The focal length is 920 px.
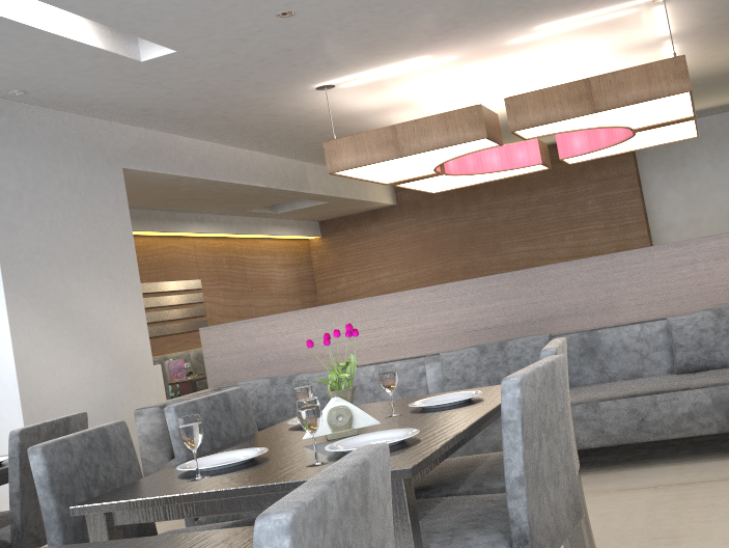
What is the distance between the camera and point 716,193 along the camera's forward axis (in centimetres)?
1066

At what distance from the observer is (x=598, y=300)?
4.98m

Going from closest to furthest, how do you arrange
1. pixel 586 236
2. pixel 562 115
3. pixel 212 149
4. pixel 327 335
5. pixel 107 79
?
pixel 327 335
pixel 107 79
pixel 562 115
pixel 212 149
pixel 586 236

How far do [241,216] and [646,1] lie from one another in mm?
5612

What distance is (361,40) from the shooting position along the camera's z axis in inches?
212

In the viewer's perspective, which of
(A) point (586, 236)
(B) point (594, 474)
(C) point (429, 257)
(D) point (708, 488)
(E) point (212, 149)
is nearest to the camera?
(D) point (708, 488)

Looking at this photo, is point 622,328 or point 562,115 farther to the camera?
point 562,115

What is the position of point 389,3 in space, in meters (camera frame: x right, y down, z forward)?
(0.13, -1.42, 4.79)

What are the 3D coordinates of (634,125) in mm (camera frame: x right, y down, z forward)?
(1929, -1065, 6438)

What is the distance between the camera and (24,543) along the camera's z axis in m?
2.90

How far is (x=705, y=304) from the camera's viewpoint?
15.7ft

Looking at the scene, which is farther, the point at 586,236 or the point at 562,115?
the point at 586,236

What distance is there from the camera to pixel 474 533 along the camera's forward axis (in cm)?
184

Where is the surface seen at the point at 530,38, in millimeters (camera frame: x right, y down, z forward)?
(1090, -1544, 5933)

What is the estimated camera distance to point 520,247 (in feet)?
36.2

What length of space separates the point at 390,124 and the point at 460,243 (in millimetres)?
3576

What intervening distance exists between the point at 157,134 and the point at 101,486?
4.83m

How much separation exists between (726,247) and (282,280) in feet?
23.1

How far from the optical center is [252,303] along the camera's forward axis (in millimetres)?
10373

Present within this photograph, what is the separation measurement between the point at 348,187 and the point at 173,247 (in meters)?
2.12

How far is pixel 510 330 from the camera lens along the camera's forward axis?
5.16 metres

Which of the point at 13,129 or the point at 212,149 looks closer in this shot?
the point at 13,129

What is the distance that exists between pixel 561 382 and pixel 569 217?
9046 mm
